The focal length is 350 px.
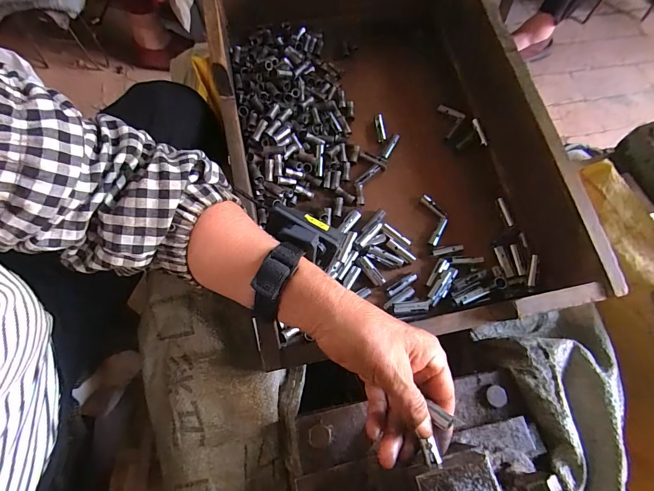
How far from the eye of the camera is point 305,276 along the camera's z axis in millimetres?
277

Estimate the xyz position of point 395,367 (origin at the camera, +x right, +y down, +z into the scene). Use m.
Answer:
(0.048, 0.085, 0.249)

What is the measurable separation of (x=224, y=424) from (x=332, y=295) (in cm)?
18.1

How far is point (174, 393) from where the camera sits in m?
0.349

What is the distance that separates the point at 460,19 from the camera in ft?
1.722

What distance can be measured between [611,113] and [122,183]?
1293 millimetres

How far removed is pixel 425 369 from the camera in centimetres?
27.1

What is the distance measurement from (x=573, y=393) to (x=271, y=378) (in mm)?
288

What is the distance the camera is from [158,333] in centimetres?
38.0

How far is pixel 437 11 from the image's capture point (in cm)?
51.9

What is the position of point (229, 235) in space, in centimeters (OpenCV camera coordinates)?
(-7.9, -0.8, 28.7)

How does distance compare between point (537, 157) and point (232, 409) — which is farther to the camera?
point (537, 157)

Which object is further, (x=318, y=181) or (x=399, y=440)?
(x=318, y=181)

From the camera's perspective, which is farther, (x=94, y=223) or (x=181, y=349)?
(x=181, y=349)

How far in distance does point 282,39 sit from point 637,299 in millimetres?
568

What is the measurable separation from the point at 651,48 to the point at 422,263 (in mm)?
1412

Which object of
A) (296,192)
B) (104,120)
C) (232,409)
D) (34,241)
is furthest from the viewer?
(296,192)

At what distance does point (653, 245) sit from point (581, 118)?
0.756 m

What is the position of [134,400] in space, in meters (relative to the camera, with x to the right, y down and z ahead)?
(-0.370, 0.298, 0.681)

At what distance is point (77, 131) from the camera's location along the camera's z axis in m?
0.240

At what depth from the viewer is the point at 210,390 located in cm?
34.9

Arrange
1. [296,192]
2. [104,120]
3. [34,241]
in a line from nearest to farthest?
[34,241], [104,120], [296,192]

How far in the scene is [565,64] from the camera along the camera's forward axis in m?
1.117
